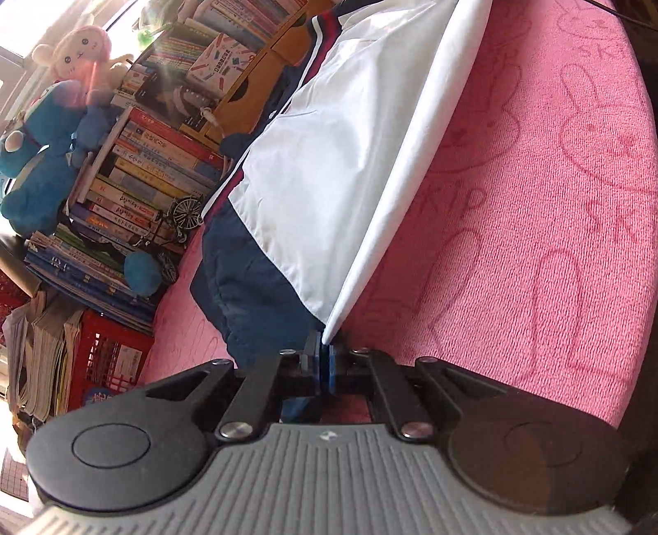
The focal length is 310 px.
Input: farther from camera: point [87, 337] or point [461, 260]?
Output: point [87, 337]
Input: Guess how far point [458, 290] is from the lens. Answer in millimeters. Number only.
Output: 123
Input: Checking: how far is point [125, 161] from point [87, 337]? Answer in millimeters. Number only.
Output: 322
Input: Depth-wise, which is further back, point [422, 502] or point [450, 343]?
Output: point [450, 343]
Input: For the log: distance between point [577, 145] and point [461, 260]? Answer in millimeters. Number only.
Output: 84
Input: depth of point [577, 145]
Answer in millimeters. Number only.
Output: 100
